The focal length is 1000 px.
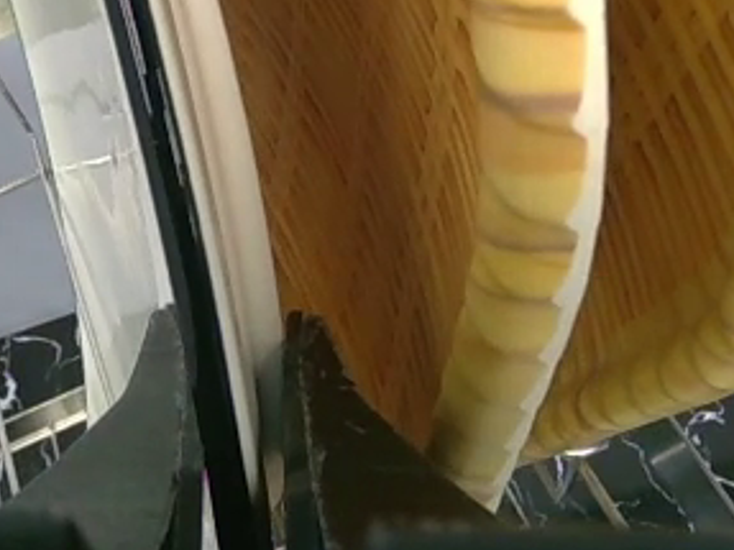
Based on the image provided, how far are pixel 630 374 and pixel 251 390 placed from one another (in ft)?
0.19

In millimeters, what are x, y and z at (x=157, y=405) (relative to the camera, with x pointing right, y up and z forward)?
(-21, -13, 100)

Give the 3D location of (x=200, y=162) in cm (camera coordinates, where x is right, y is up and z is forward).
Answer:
(-1.6, 1.1, 9.6)

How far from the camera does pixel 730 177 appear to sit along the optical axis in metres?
0.11

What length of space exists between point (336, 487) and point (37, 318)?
0.62m

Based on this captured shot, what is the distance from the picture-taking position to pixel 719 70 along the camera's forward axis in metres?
0.10

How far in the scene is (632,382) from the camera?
140 millimetres

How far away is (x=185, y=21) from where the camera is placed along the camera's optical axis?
0.306 feet

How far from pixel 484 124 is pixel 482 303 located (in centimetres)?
2.0

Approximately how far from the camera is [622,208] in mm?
129

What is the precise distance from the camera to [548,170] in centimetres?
7.9

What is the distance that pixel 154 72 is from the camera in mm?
92

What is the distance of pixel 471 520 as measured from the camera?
7.3 cm

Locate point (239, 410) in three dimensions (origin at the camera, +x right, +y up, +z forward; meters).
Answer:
(-0.013, -0.014, 0.103)

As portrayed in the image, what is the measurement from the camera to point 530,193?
80 mm
